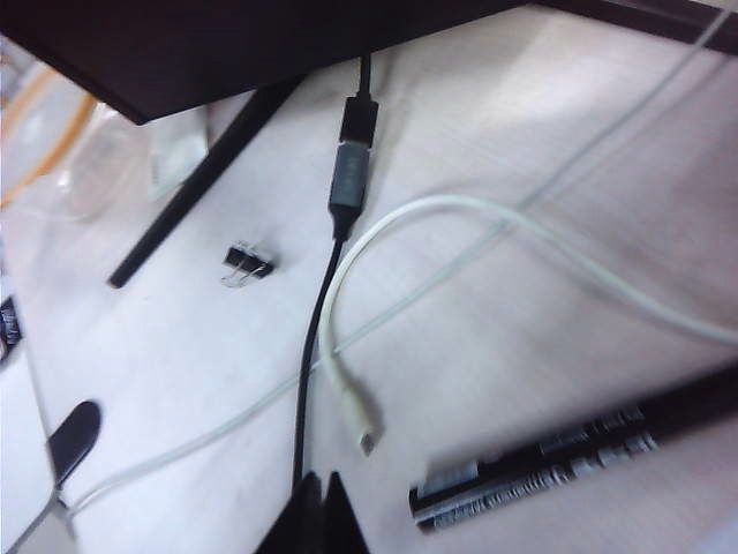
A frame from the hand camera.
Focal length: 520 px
Question: If I push the marker seen at [570, 453] from its right side, will it move away from the centre or toward the centre of the photo?
Answer: toward the centre

Question: Suppose the marker seen at [570, 453] is rotated so it points at the binder clip seen at [249, 264]. Does it then point left or right in the camera's view?
Answer: left

Question: Printing this photo line by line beginning at the top, would the marker seen at [570, 453] start printing earlier than the binder clip seen at [249, 264]?
Answer: no

